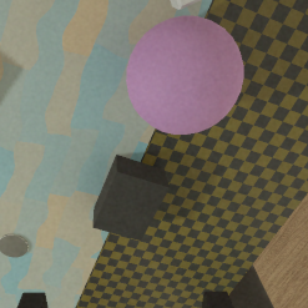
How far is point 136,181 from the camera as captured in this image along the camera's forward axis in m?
0.202

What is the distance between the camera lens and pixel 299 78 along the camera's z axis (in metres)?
0.209

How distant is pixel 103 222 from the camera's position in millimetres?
214

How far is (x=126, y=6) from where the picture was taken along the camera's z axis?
177 millimetres

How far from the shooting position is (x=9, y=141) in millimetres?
203

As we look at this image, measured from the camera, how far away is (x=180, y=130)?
160 mm

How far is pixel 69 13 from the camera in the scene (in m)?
0.174

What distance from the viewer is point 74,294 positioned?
0.276 metres
